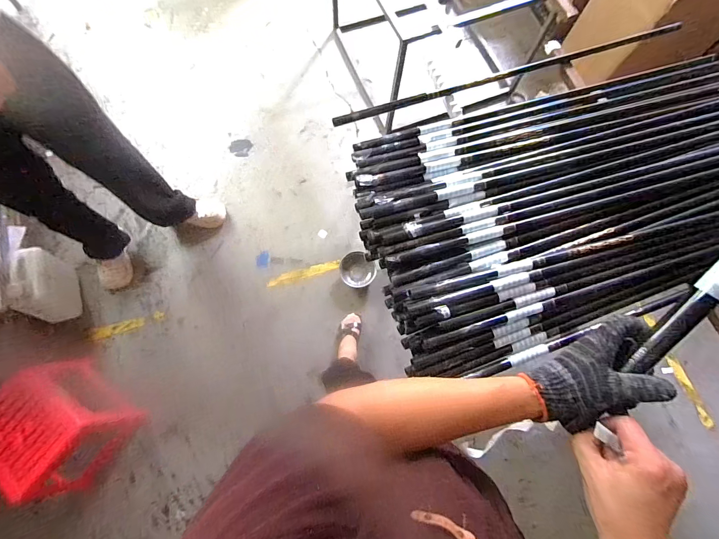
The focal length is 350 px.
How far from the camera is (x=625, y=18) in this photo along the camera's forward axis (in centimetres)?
146.3

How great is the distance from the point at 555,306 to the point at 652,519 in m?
0.52

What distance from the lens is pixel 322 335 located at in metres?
1.34

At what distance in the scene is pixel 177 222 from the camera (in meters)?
1.39

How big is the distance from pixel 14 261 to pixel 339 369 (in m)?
1.07

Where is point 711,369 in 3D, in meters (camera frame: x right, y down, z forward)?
(1.309, 0.374, 1.310)

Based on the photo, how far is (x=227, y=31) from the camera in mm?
1744

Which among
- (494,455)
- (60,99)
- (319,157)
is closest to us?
(60,99)

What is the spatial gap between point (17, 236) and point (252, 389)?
0.99 m

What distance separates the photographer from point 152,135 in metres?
1.56

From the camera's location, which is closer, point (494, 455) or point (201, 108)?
point (494, 455)

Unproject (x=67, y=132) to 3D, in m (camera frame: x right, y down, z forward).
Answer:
(-0.720, -0.339, 0.868)

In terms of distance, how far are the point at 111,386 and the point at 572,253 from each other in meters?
1.48

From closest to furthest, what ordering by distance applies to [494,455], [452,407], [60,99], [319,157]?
[452,407] < [60,99] < [494,455] < [319,157]

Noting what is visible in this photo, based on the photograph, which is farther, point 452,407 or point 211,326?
point 211,326

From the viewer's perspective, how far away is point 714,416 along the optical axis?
127.9 centimetres

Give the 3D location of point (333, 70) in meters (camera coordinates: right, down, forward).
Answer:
(-0.127, -0.973, 1.722)

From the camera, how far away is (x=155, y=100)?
164.4 centimetres

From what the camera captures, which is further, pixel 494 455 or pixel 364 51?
pixel 364 51

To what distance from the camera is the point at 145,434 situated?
47.33 inches

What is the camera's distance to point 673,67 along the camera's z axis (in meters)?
1.07

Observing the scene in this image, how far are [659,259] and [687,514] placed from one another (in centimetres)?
130.0

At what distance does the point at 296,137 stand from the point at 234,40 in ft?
2.00
